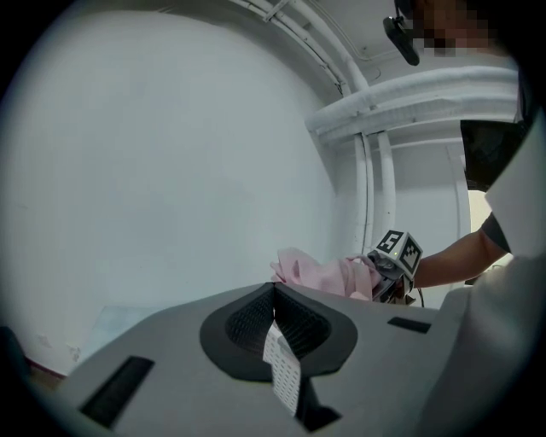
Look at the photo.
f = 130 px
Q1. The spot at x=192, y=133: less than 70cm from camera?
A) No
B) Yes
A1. B) Yes

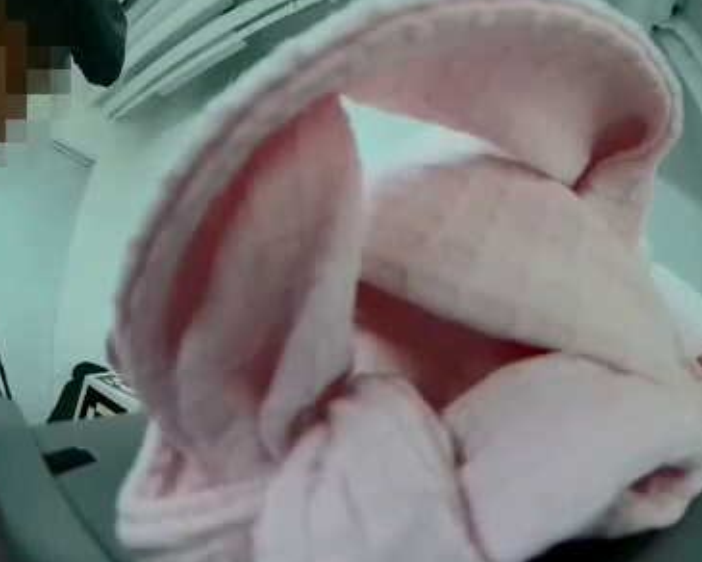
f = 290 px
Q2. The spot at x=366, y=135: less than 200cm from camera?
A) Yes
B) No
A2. A) Yes

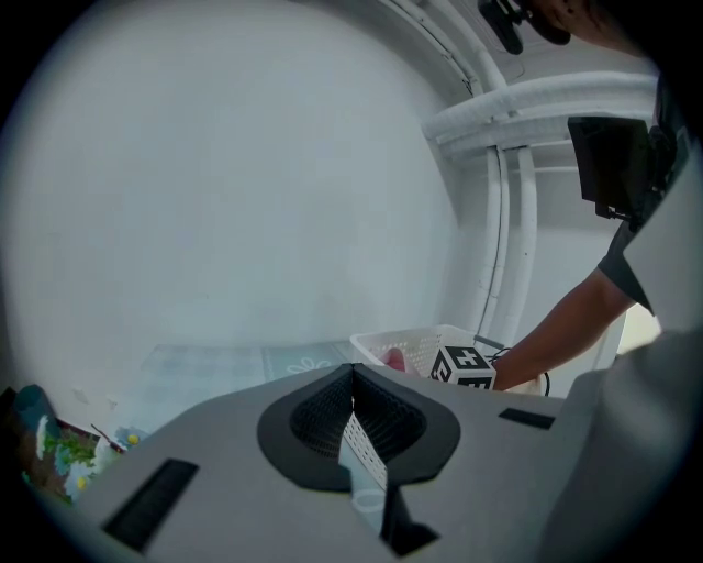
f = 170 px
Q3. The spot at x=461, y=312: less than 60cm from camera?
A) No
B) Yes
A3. A) No

